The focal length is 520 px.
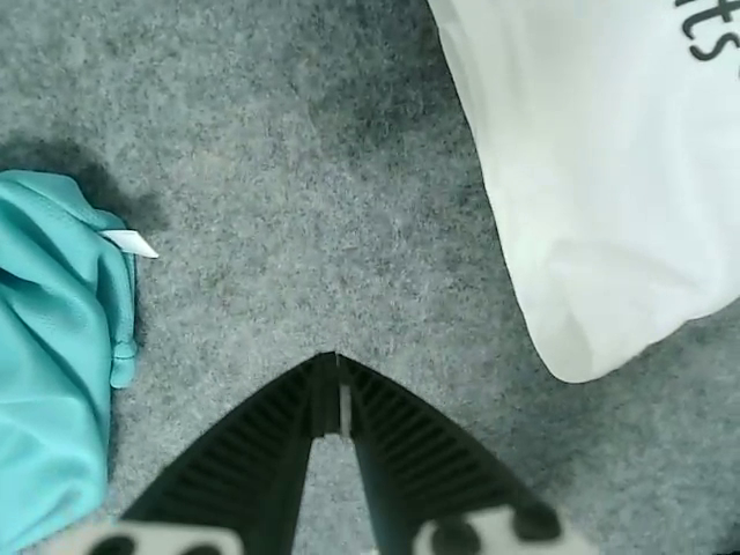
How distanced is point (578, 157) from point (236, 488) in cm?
13.8

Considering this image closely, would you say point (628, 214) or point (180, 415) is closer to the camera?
point (628, 214)

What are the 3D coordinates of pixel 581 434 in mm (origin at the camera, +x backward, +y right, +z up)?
(-223, 91, -66)

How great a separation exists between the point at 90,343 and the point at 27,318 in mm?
20

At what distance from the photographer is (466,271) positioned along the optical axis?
190 millimetres

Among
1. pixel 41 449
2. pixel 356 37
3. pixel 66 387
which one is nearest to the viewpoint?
pixel 356 37

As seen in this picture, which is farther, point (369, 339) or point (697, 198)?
point (369, 339)

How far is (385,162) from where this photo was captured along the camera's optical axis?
0.565 ft

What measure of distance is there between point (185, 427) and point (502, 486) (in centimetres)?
16.5

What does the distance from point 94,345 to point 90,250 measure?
0.111 ft

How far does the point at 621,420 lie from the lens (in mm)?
221

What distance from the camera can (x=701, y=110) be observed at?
0.16 metres

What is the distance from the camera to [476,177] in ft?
0.58

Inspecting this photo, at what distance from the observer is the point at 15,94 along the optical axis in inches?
6.21

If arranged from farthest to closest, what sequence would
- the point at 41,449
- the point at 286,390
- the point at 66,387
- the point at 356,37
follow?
the point at 41,449 > the point at 66,387 > the point at 356,37 > the point at 286,390

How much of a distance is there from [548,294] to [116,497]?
0.20 meters

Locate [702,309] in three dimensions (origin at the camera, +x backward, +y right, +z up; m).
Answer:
(-0.164, 0.104, -0.009)

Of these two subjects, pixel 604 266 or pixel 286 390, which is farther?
pixel 604 266

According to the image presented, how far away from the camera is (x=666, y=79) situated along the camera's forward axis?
156 mm

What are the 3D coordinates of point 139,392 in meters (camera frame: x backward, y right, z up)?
(-0.207, -0.090, -0.045)

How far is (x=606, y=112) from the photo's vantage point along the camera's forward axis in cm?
16.0

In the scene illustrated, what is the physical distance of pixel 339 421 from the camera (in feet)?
0.39

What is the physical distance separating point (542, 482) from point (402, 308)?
4.28 inches
